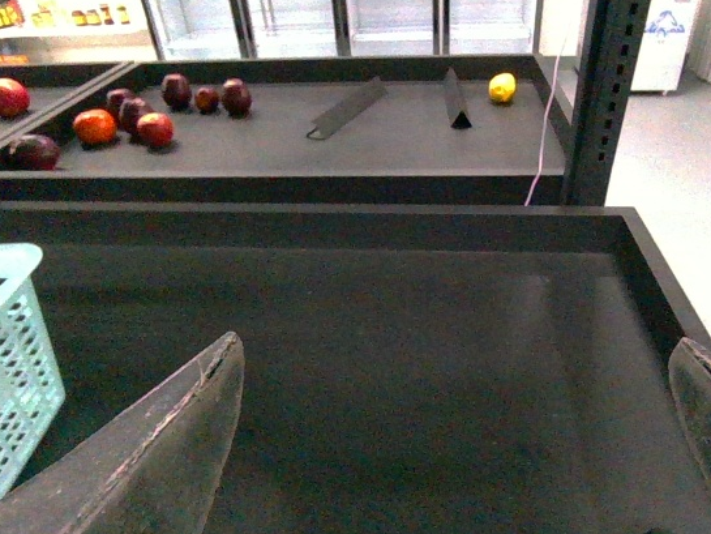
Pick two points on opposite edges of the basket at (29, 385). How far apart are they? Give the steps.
Actual size ≈ 21.0 cm
Opposite edges: (30, 244), (30, 455)
Size in pixels = 455 - 244 = 211 px
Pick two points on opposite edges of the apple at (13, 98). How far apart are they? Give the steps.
Actual size ≈ 9.6 cm
Opposite edges: (13, 80), (13, 116)
Size in pixels = 116 - 80 = 36 px
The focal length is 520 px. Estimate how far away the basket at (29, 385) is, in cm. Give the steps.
Distance = focal length × actual size / size in pixels = 520 × 21.0 / 211 = 51.8 cm
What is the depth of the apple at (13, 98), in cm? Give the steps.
Distance = focal length × actual size / size in pixels = 520 × 9.6 / 36 = 138.7 cm
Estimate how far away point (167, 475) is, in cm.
7.3
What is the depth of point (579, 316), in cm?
69.2
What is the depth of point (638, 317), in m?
0.683
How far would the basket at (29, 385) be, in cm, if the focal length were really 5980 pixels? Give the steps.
Distance = focal length × actual size / size in pixels = 5980 × 21.0 / 211 = 595.2 cm
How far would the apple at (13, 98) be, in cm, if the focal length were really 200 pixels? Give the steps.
Distance = focal length × actual size / size in pixels = 200 × 9.6 / 36 = 53.3 cm
